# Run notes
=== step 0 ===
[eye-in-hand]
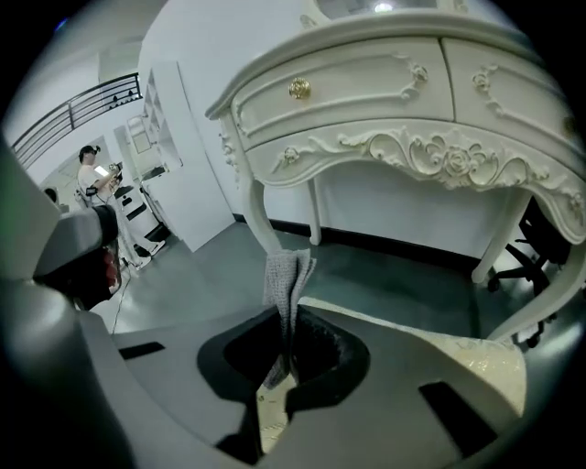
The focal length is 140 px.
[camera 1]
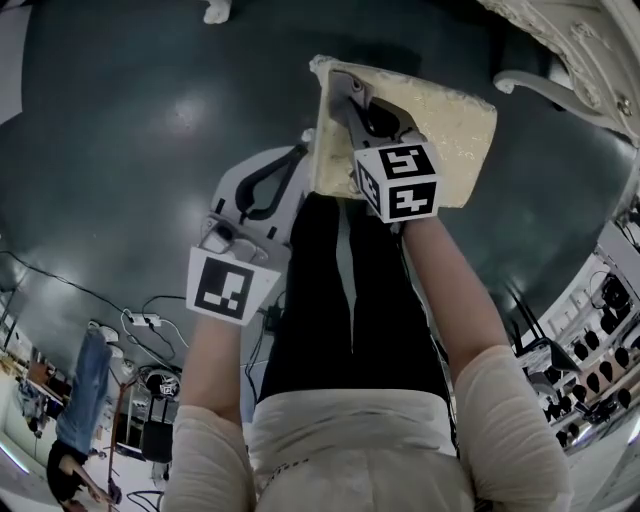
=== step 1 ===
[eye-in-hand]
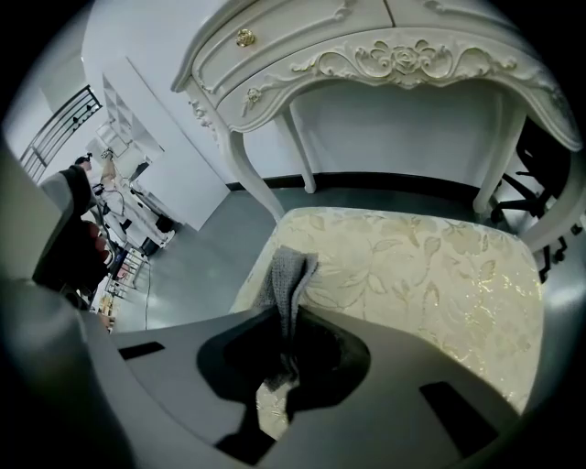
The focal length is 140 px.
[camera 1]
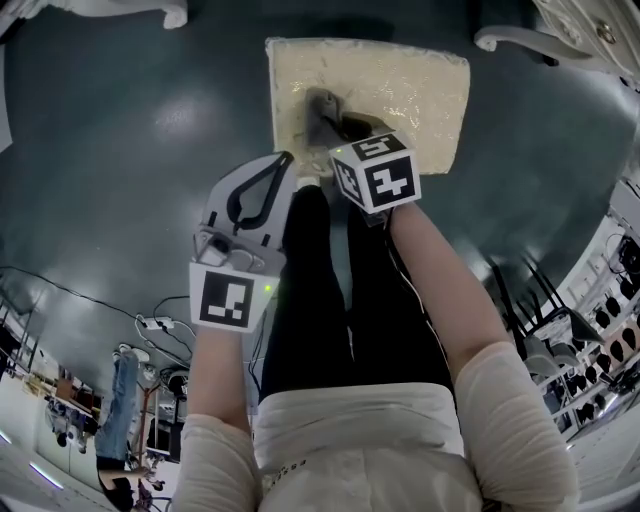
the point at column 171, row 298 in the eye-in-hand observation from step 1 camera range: 0.961 metres
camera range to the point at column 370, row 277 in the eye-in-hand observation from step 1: 0.099 metres
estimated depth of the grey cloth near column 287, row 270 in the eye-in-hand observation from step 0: 0.105 metres
